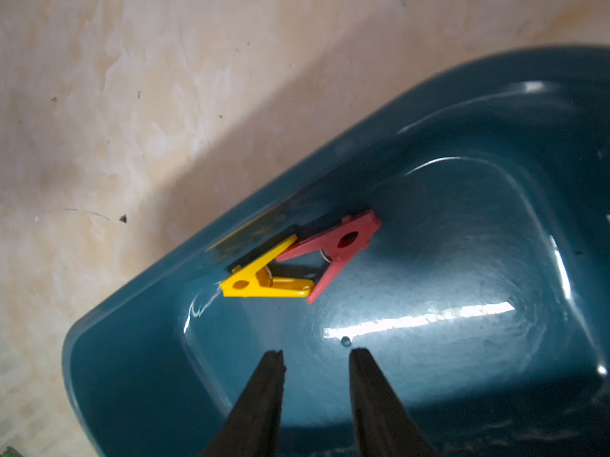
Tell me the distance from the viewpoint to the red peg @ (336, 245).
12.4 centimetres
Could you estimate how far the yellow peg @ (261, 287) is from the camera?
14.1 centimetres
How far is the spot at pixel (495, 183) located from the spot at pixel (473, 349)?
7.5 centimetres
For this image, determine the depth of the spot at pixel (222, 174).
15.1 centimetres
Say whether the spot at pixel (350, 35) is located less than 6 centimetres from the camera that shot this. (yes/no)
No
